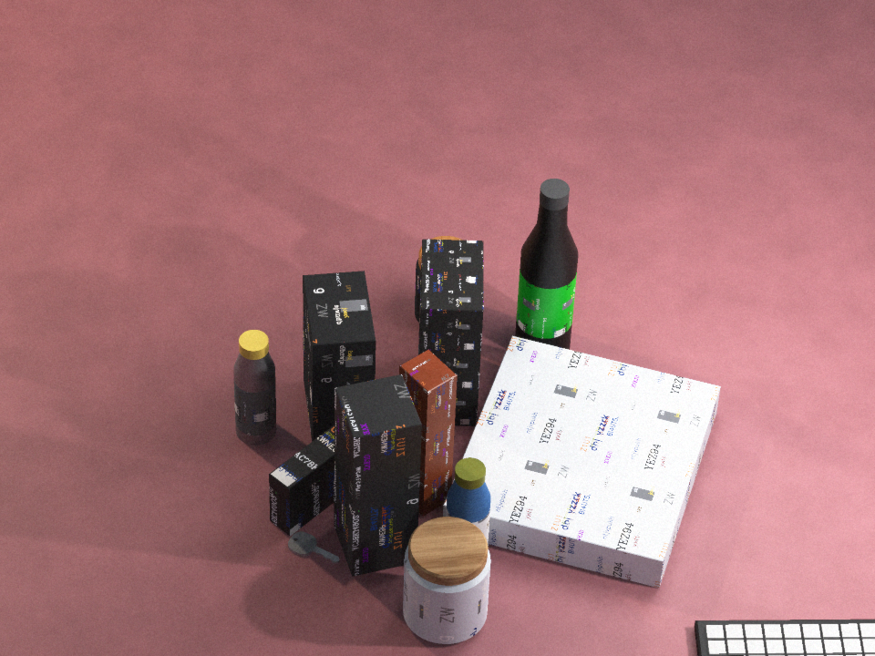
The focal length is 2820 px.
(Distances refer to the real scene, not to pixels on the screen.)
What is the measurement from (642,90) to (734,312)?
1.220 feet

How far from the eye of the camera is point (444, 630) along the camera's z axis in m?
2.741

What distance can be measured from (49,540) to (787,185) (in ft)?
3.154

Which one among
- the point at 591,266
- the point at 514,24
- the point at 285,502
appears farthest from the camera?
the point at 514,24

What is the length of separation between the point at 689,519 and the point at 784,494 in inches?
4.20

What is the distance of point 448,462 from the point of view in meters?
2.845

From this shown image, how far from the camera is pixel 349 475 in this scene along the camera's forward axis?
272.6cm

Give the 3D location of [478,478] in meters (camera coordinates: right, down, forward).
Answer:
(0.040, 0.146, 2.732)

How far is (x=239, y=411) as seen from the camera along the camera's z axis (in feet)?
9.544

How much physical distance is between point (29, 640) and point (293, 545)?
28.2 centimetres

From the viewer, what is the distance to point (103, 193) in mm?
3192

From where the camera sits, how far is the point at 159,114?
328.7 centimetres

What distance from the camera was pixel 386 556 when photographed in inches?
110.68

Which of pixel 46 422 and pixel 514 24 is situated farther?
pixel 514 24

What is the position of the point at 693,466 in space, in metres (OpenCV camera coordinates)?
(0.261, 0.141, 2.876)

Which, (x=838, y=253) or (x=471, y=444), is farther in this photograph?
(x=838, y=253)

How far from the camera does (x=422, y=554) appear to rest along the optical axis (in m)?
2.706
